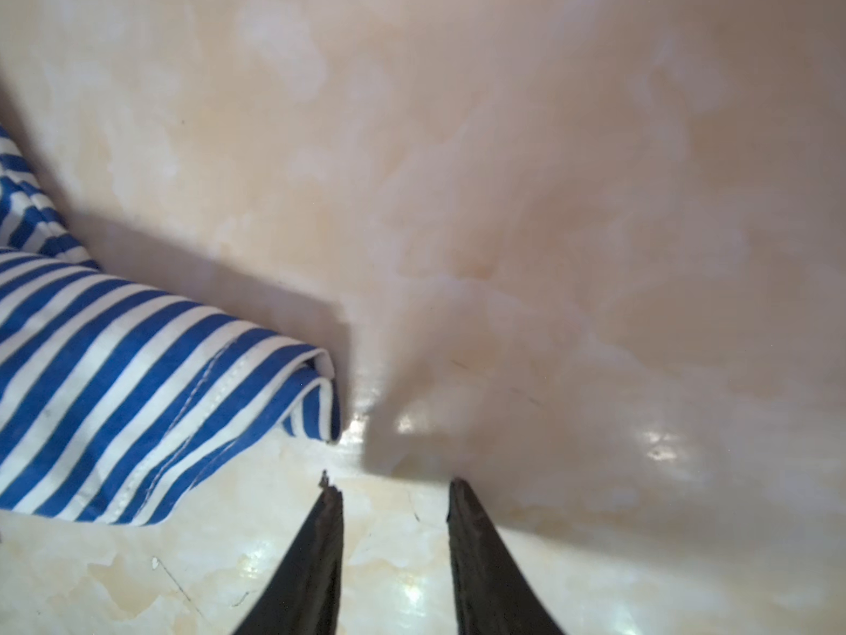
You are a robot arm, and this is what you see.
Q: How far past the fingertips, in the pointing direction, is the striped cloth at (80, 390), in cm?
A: 1.0 centimetres.
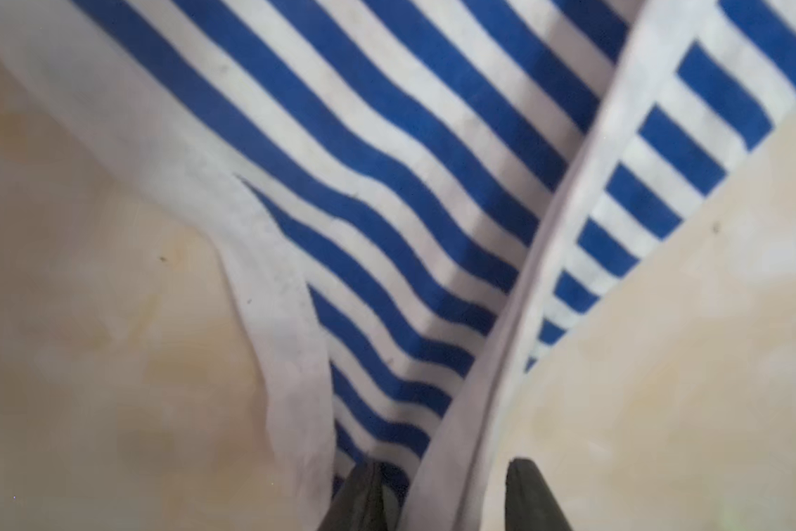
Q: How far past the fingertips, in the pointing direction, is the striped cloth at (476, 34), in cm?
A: 1.4 centimetres.
